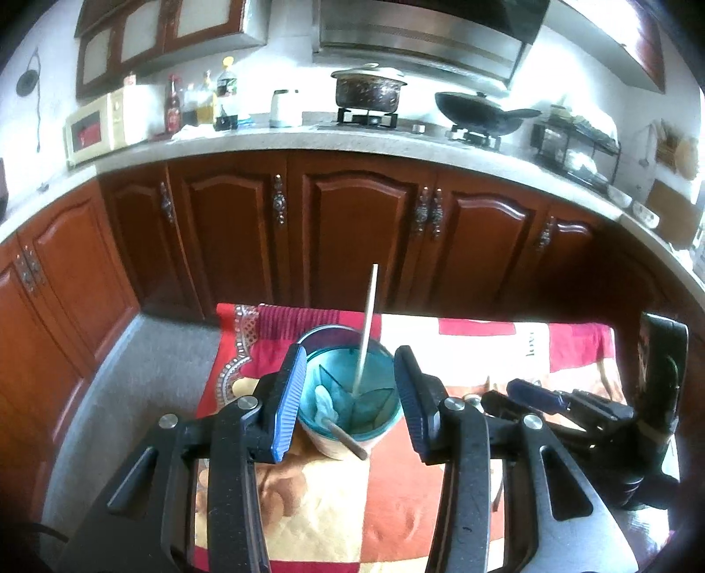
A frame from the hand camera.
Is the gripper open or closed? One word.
Open
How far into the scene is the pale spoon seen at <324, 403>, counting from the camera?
About 27.8 cm from the camera.
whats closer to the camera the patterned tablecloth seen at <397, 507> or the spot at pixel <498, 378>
That's the patterned tablecloth seen at <397, 507>.
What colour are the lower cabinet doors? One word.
Brown
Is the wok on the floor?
No, it's on the stove.
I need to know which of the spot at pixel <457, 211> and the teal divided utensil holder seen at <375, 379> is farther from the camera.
The spot at pixel <457, 211> is further away.
